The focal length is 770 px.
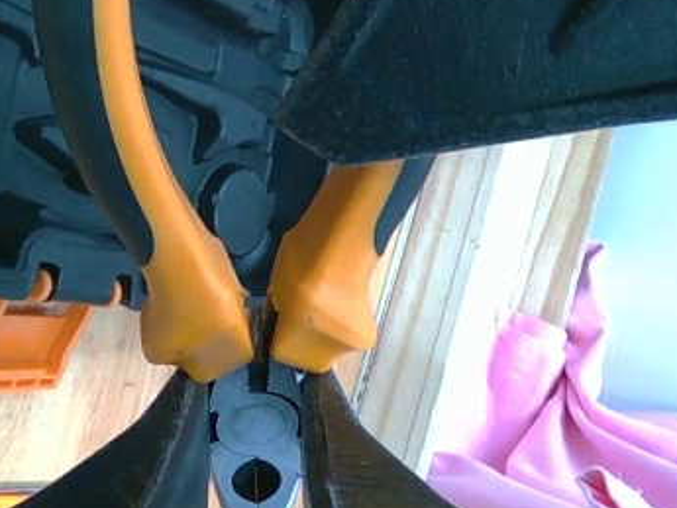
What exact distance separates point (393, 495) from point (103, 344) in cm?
21.9

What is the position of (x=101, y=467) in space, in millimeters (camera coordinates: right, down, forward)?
(-28, 25, 87)

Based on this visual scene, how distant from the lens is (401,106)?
0.322 ft

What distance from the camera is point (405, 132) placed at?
0.100 m

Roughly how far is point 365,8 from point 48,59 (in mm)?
40

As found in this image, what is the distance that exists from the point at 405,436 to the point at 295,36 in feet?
0.750

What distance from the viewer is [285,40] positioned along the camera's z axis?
33.5 centimetres

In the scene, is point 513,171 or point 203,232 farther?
point 513,171

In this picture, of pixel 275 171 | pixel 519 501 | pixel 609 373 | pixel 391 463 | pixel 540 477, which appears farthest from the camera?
pixel 609 373

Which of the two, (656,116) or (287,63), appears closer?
(656,116)

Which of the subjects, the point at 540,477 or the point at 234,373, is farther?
the point at 540,477

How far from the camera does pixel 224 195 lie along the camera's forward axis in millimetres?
299

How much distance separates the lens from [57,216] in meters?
0.222

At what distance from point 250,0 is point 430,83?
0.667 feet

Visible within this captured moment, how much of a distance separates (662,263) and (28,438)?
0.568 meters

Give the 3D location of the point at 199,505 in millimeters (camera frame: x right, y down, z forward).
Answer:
(-15, 26, 78)

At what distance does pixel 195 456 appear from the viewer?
94mm

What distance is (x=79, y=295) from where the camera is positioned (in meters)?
0.224

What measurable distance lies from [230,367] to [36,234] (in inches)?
4.35

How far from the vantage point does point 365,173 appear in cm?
11.4

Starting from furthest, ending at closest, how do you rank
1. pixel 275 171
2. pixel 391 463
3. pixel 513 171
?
pixel 513 171
pixel 275 171
pixel 391 463

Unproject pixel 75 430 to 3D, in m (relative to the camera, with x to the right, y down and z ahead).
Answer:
(-0.097, 0.065, 0.274)

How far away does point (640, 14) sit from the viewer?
0.086 m
